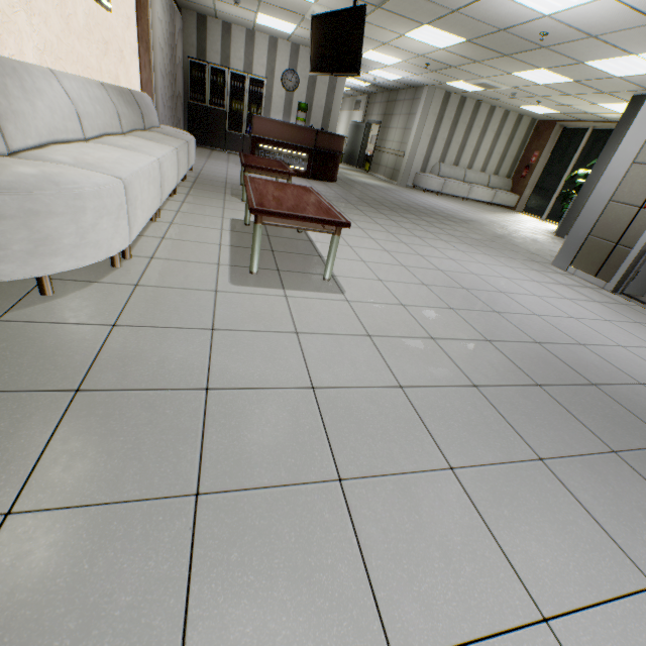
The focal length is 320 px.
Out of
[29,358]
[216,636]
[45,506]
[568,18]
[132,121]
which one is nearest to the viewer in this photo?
[216,636]

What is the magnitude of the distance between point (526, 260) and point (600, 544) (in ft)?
16.6

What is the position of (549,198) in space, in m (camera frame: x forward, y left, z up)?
(12.27, -8.61, 4.74)

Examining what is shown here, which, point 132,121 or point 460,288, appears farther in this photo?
point 132,121

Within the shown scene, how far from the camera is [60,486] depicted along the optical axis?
100 cm

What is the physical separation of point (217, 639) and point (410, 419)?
1080 millimetres

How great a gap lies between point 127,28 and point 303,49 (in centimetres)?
688

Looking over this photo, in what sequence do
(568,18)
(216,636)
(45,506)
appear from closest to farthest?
(216,636), (45,506), (568,18)

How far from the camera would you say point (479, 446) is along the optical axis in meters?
1.50

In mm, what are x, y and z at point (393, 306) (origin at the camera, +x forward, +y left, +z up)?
(2676, -581, 138)

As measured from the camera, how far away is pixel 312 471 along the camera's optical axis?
1218 mm

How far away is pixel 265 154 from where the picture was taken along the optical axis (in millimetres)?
8148

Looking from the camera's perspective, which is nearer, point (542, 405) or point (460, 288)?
point (542, 405)

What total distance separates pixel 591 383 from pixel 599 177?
8.64 meters

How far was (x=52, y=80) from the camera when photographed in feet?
8.39

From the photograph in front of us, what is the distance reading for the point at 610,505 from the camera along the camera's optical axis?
1.36m

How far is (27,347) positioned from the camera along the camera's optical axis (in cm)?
147

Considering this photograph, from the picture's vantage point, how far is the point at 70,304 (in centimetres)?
181

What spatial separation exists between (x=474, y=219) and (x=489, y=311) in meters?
6.63

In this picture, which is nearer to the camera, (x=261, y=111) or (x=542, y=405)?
(x=542, y=405)

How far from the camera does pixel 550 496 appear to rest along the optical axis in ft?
4.40

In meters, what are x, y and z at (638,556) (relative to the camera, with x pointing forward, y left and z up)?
(1.19, -1.16, -0.86)

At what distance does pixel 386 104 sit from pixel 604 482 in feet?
54.4
